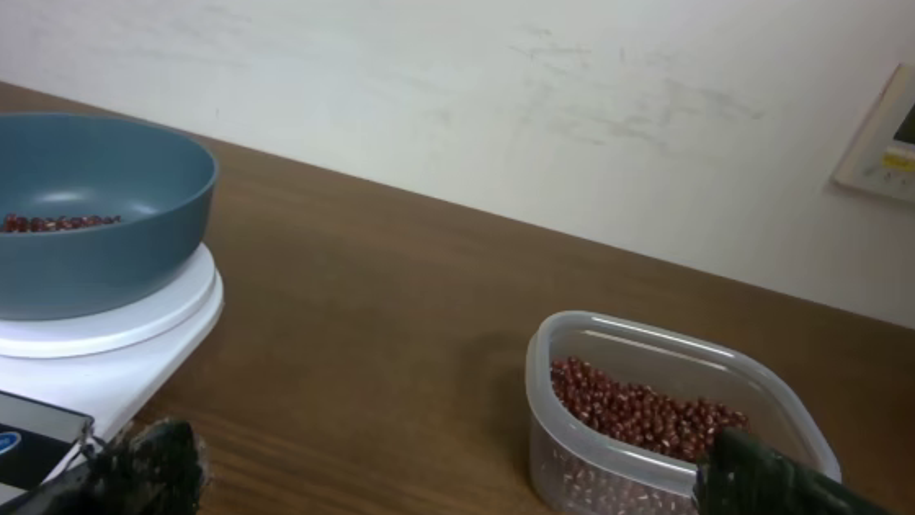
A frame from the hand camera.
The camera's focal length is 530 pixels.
Give the along-axis distance from the fingertip plane to the bowl at pixel (71, 231). -> approx. 150 millimeters
From fingertips to the scale at pixel (85, 331), what's the distance? -> approx. 270 millimeters
left or right of the jaws: the bowl at pixel (71, 231) -> left
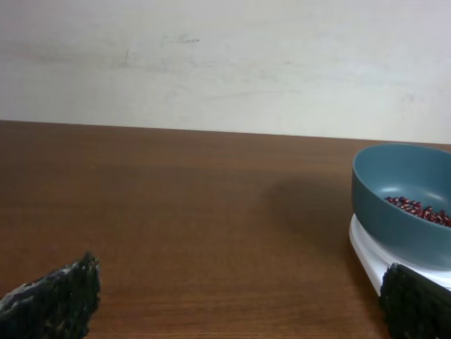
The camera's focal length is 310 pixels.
Give the along-axis distance from the fingertip plane to the bowl at pixel (442, 203). -> approx. 245 millimeters
left or right of the jaws: the bowl at pixel (442, 203) -> right
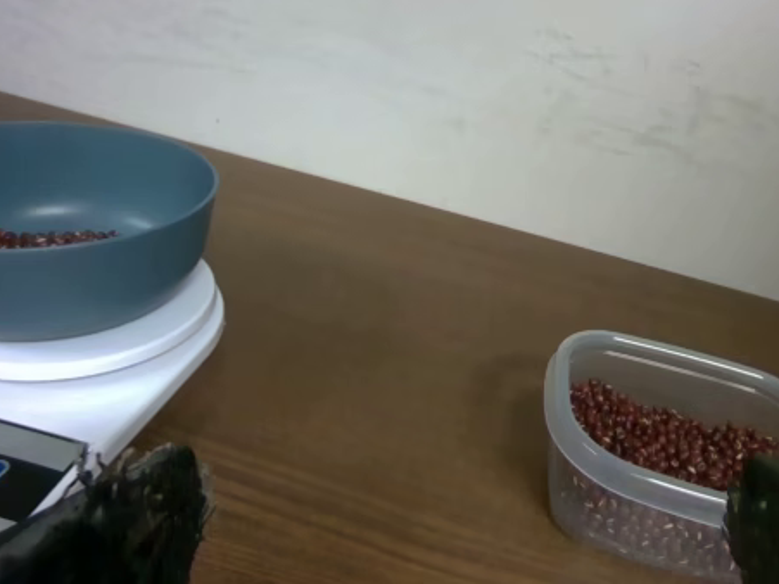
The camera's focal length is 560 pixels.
Give the along-axis distance from the fingertip plane to the scale at pixel (99, 351). -> approx. 168 millimeters
left or right of the jaws: the scale at pixel (99, 351) -> left
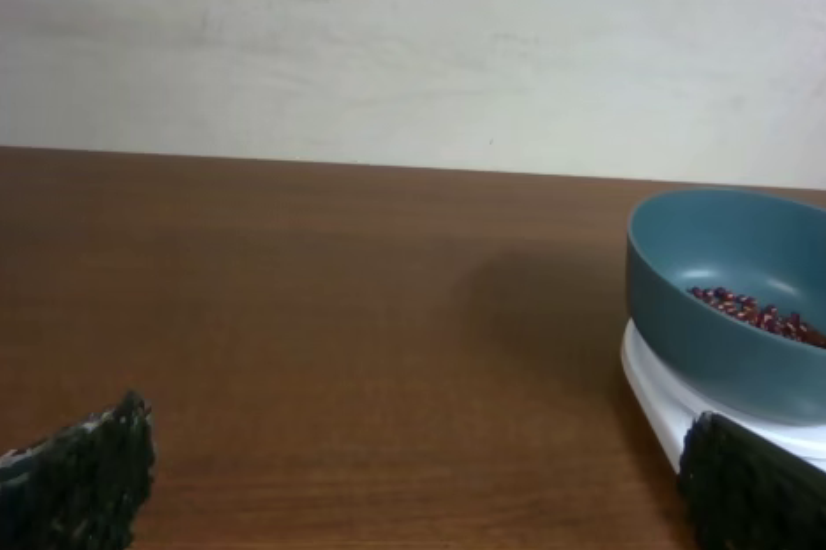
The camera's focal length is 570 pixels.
Give the along-axis distance from the fingertip plane to the bowl at pixel (795, 300). -> approx. 245 millimeters
left or right of the jaws: the bowl at pixel (795, 300) -> right
